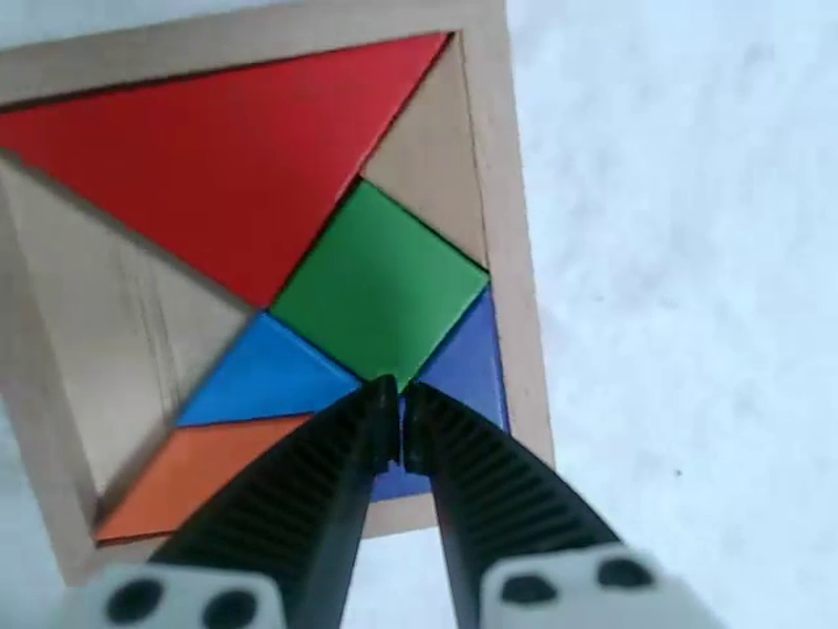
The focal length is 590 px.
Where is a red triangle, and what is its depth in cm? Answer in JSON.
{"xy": [228, 167], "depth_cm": 12.0}
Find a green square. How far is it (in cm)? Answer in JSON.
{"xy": [380, 291], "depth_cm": 12.6}
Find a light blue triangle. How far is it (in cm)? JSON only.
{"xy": [271, 374], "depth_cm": 12.9}
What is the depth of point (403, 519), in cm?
14.0
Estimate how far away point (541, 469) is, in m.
0.10
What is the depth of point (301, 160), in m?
0.12
